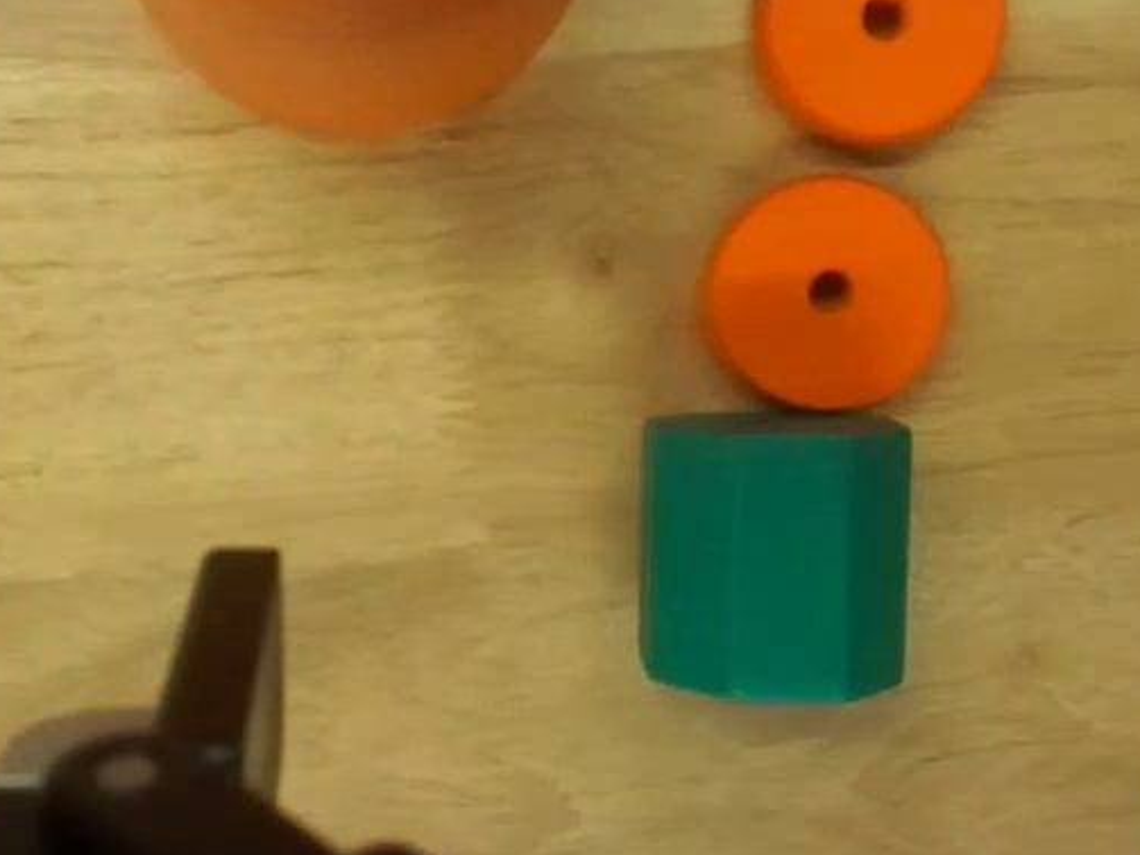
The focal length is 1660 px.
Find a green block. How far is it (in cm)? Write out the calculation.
Location: (773, 515)
Endpoints: (773, 701), (778, 413)
Span in pixels = √((778 - 773)² + (701 - 413)²) = 288 px
Physical span ≈ 4.0 cm
Distance from the camera = focal length · physical span / span in pixels = 1660 · 4.0 / 288 = 23.1 cm
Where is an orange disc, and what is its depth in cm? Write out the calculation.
Location: (823, 305)
Endpoints: (721, 241), (936, 348)
Span in pixels = √((936 - 721)² + (348 - 241)²) = 240 px
Physical span ≈ 3.6 cm
Distance from the camera = focal length · physical span / span in pixels = 1660 · 3.6 / 240 = 24.9 cm
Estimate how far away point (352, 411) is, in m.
0.268
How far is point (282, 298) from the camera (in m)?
0.267
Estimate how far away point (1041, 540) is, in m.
0.264
